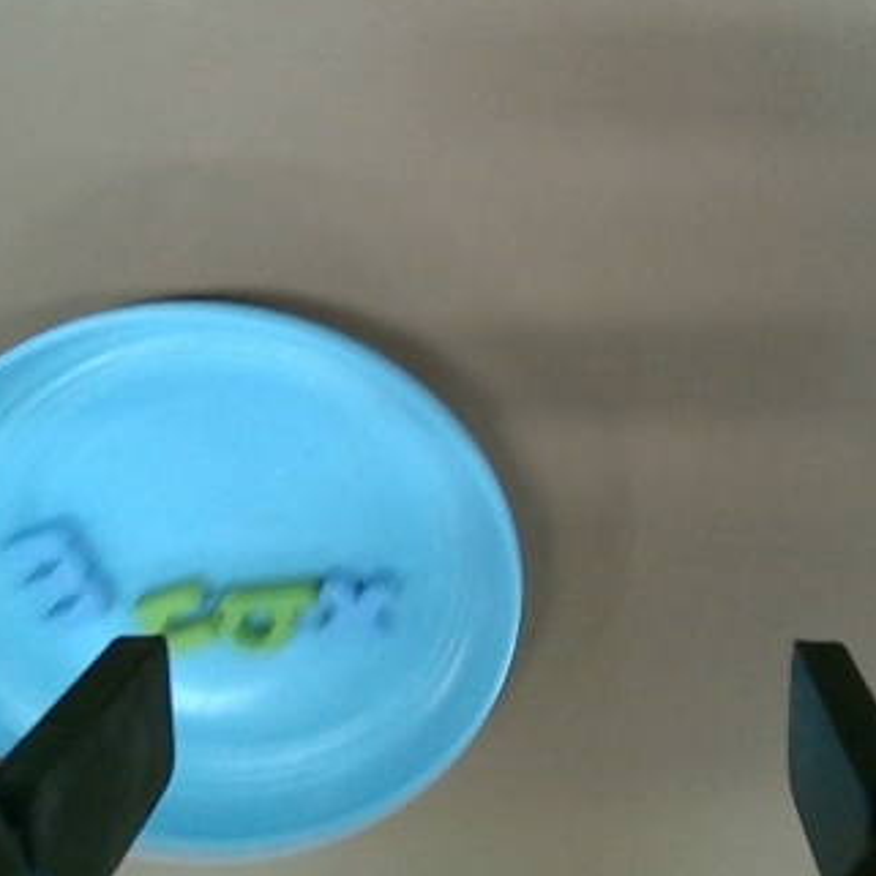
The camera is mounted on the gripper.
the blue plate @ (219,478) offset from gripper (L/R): Left: 9.7 centimetres.
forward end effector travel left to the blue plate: 18.0 centimetres.
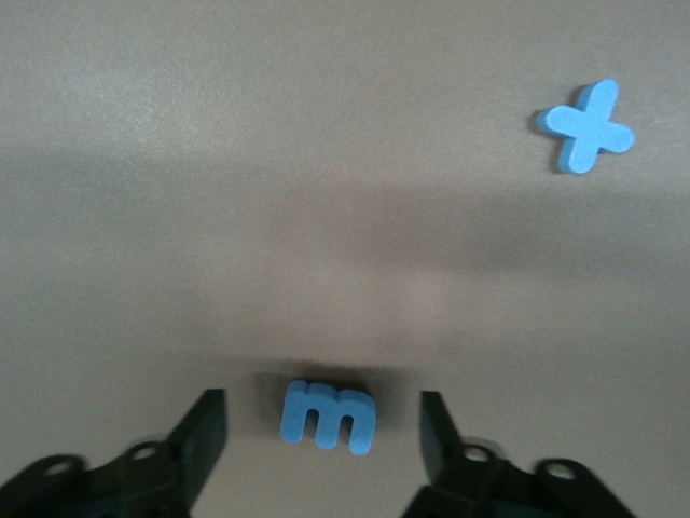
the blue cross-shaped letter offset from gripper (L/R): Right: 8.8 centimetres.
